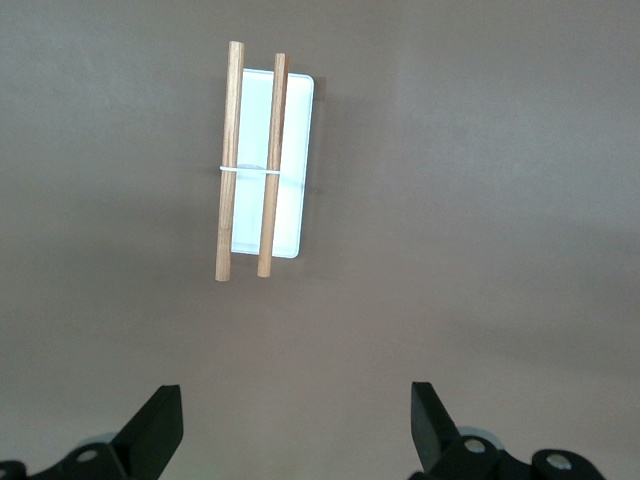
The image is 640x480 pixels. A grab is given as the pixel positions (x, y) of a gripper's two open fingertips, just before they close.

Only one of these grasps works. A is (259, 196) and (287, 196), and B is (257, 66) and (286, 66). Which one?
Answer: A

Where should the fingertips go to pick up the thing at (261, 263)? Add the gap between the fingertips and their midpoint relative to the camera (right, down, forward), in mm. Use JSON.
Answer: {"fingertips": [[244, 164], [296, 179]], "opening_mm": 62, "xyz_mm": [-61, -83, 445]}

